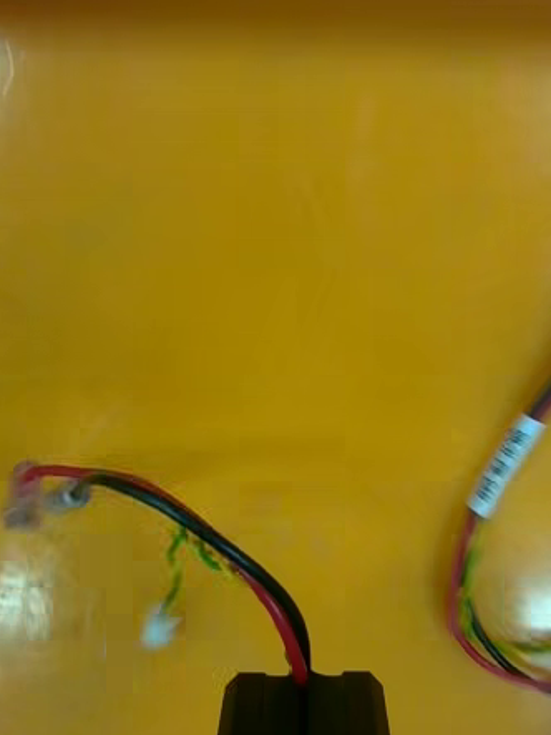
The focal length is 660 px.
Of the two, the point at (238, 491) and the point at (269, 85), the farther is the point at (238, 491).
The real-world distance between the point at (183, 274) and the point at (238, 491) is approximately 4.9 cm.
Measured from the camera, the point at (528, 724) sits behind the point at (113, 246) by 3.5 cm.
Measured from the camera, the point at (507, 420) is 13.9 cm away.
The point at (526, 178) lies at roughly 12.4 cm from the camera.
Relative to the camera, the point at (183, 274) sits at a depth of 13.0 cm.
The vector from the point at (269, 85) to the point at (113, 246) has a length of 4.2 cm.
